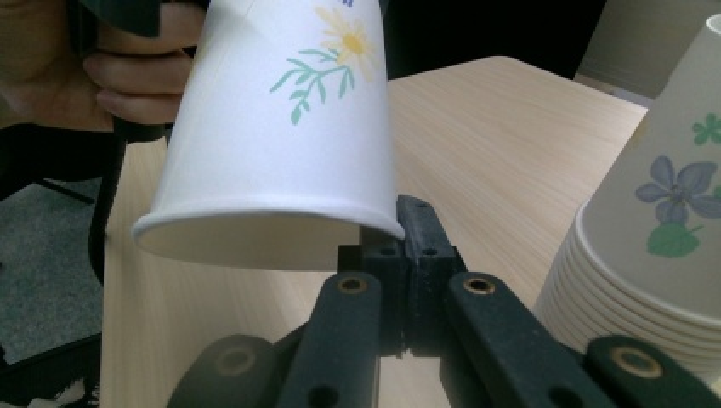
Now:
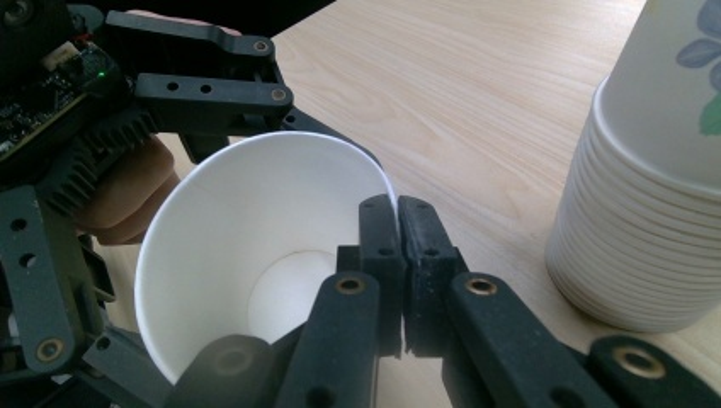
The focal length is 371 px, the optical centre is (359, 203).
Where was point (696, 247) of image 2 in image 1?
hidden
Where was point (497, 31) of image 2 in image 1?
[510, 143]
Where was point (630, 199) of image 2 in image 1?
[594, 298]
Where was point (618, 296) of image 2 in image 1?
hidden
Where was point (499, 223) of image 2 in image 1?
hidden
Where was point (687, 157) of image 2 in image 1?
[638, 269]
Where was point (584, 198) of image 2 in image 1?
[558, 291]
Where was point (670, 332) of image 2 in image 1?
out of view
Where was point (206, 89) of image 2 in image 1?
moved
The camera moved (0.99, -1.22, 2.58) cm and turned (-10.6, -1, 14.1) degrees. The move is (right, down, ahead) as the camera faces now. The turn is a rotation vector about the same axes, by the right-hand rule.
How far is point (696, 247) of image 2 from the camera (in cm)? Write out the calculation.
In image 1: hidden, so can't triangulate
Estimated depth: about 11.6 cm
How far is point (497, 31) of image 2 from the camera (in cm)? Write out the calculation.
In image 1: (510, 143)
Lens distortion: small
Without the rotation = (510, 143) rotated by (10.6, 1, -14.1) degrees = (497, 30)
Parallax in y = 30 - 31 = -1 px, too small to triangulate
Estimated depth: about 34.7 cm
